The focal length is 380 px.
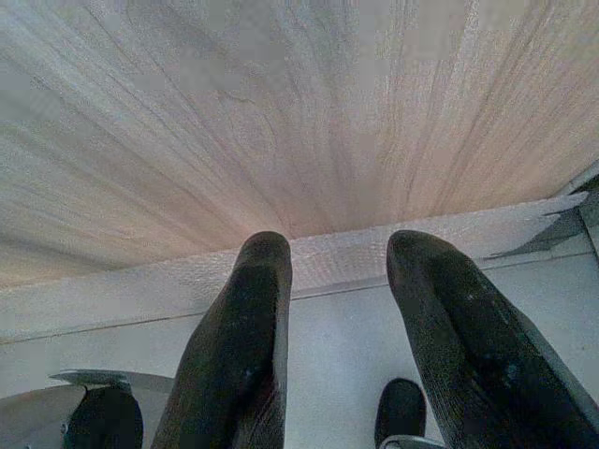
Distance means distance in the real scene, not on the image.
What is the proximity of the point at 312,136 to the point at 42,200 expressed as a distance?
18.9cm

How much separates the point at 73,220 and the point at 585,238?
724 millimetres

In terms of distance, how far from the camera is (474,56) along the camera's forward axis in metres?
0.17

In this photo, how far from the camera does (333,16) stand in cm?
13.7

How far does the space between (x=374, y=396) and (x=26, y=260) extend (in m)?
0.54

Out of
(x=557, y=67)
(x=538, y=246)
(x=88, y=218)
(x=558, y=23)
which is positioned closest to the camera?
(x=558, y=23)

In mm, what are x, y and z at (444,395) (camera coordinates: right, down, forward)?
(28, 34, 70)

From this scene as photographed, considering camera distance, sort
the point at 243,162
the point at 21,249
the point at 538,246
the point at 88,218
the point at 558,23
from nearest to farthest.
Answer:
the point at 558,23 → the point at 243,162 → the point at 88,218 → the point at 21,249 → the point at 538,246

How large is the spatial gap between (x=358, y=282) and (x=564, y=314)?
33.5 centimetres

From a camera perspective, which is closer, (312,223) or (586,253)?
(312,223)

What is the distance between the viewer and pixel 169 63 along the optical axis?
5.87 inches

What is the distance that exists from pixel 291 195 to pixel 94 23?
0.605ft

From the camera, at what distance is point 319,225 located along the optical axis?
370 millimetres

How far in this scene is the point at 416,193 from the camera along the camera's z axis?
1.052 ft

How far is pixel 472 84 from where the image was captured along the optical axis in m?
0.19

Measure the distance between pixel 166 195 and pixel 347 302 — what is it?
1.540 ft

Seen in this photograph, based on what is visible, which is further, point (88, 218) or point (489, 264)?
point (489, 264)

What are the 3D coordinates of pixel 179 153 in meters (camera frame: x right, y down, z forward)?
(-0.069, -0.036, 0.214)

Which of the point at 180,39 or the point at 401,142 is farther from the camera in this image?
the point at 401,142

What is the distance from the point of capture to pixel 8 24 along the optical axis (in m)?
0.13

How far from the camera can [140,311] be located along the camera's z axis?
65.1 centimetres

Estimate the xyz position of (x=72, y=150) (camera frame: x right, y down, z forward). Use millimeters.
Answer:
(-121, -35, 198)

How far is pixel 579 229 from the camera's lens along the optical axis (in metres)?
0.57
